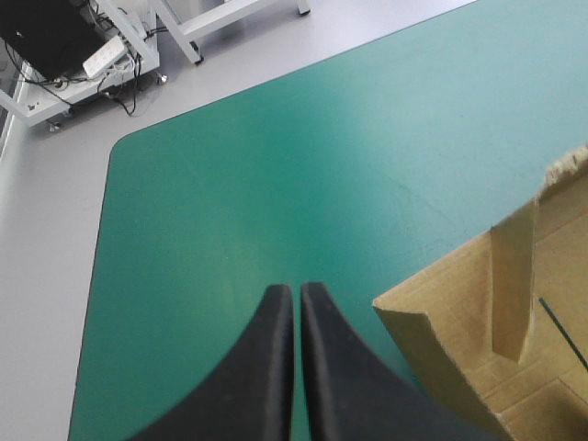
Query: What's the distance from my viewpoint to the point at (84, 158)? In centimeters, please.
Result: 214.6
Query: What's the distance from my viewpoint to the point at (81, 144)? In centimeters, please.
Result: 221.8
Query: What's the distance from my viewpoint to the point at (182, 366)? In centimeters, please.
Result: 46.9
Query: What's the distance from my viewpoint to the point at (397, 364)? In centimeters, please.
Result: 39.4
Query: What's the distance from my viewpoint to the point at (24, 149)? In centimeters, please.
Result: 239.1
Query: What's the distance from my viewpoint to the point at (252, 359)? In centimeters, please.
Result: 8.1
